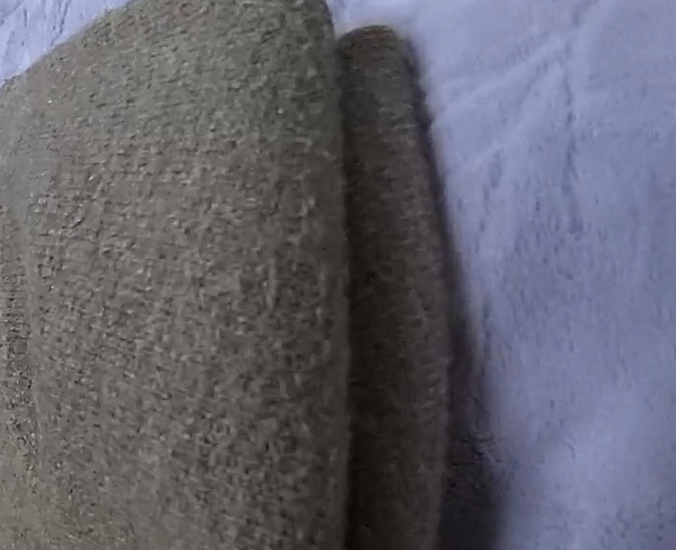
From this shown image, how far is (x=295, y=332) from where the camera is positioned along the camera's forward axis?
6.3 cm

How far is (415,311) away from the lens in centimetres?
7.7

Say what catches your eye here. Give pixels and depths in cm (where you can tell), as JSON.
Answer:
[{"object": "sweater", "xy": [159, 370], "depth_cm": 6.7}, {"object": "blanket", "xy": [652, 225]}]

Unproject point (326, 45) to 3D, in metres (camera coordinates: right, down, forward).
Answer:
(0.000, -0.031, 0.075)

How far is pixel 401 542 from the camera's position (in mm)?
70

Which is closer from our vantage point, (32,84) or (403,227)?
(403,227)

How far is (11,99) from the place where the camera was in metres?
0.108

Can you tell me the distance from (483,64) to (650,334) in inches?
1.64

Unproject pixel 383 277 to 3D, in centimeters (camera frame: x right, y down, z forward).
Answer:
(0.6, 0.0, 7.7)

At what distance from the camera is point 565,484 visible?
0.071m

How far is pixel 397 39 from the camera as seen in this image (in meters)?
0.086

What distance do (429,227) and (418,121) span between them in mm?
17

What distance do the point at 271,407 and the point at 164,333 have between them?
0.055ft

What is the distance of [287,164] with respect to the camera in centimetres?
6.7

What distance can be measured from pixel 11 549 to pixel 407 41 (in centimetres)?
12.5

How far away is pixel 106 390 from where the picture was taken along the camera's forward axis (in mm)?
72
